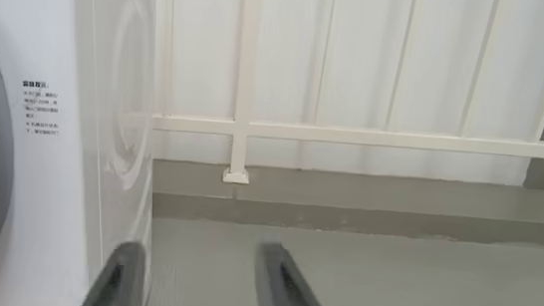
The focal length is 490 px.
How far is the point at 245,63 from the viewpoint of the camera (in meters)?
1.218

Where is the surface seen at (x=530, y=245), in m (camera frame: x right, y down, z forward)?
(0.621, 0.229, 1.301)

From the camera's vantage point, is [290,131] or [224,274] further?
[290,131]

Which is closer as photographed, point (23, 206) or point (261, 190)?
point (23, 206)

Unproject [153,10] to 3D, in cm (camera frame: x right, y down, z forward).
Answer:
(-18.0, -21.6, 73.0)

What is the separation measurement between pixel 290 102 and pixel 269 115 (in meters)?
0.065

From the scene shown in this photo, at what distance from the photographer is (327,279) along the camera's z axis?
108.0 centimetres

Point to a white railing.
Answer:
(444, 143)

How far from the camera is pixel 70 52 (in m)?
0.385

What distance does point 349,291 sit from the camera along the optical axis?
105.3 centimetres

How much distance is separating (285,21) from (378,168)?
1.670 ft

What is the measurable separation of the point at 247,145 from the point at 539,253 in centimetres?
76.5

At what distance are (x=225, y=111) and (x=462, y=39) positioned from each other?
633 mm

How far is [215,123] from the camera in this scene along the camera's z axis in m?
1.273

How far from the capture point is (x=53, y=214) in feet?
1.404

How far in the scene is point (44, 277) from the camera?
0.449m

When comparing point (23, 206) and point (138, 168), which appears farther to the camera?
point (138, 168)

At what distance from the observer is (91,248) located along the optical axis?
1.502ft
